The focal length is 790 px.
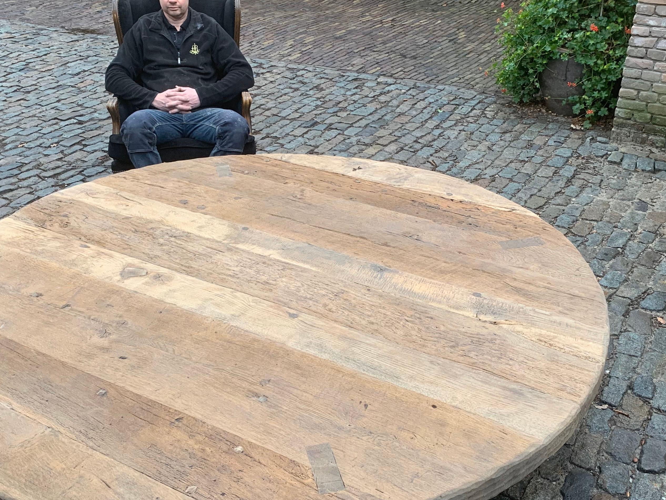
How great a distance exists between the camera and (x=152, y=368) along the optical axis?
212 cm

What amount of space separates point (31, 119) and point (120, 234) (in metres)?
3.54

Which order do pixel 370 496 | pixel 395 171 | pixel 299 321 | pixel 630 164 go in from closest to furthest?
pixel 370 496 < pixel 299 321 < pixel 395 171 < pixel 630 164

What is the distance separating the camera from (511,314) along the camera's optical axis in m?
2.34

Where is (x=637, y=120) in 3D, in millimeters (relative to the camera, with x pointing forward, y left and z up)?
(5513, -2096, 889)

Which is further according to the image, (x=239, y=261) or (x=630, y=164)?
(x=630, y=164)

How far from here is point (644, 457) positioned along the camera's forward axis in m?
2.79

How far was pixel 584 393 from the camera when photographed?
2020 mm

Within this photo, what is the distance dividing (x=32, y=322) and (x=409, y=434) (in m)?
1.17

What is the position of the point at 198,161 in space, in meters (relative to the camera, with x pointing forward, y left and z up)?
(3.48, 0.59, 0.38)

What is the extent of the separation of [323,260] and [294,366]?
0.61 metres

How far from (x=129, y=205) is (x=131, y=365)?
3.51 ft

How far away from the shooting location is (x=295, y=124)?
5.77 meters

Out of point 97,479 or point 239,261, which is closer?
point 97,479

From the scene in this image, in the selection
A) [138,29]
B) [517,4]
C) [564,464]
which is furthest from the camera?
[517,4]

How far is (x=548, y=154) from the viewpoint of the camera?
211 inches

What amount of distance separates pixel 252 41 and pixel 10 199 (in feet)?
12.3

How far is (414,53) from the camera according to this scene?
7.45 metres

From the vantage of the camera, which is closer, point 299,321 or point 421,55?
point 299,321

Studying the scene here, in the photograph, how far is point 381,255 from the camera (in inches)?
106

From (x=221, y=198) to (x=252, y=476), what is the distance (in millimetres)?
1550

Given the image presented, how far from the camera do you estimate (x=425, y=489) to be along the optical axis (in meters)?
1.73

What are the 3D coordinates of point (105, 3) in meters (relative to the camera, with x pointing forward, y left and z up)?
(9.25, 2.60, 2.81)
